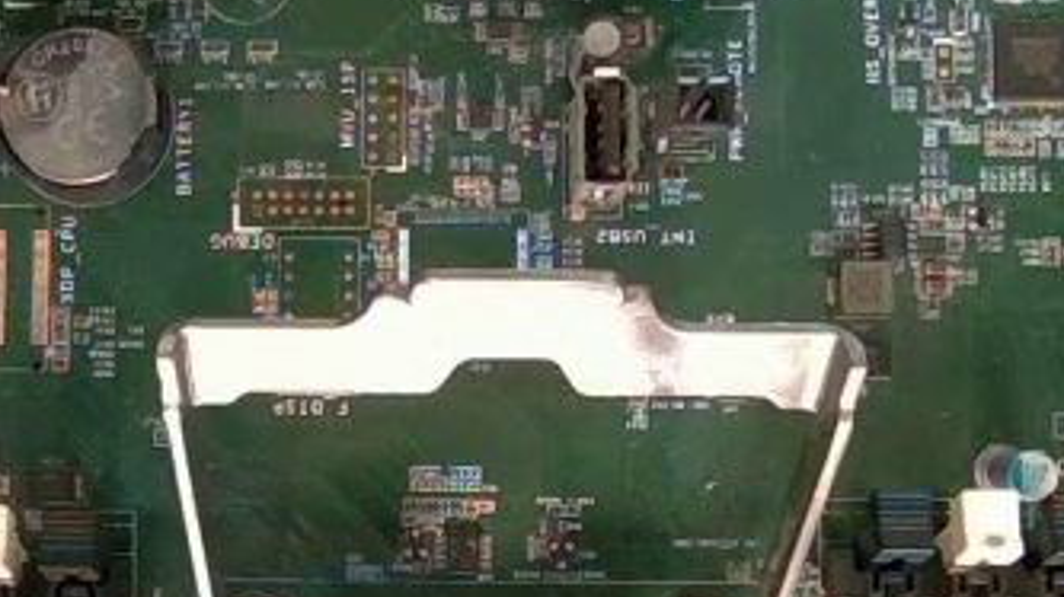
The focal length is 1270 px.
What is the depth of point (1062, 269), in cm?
16.1
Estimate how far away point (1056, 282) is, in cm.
16.1
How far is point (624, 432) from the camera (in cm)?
16.1
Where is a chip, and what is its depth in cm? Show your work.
Pixel: (1033, 49)
Opposite edges: (1035, 17), (1035, 103)
Apparent size = 103 - 17 = 86 px
Physical size ~ 1.1 cm
Depth = focal length * physical size / apparent size = 1270 * 1.1 / 86 = 16.2 cm
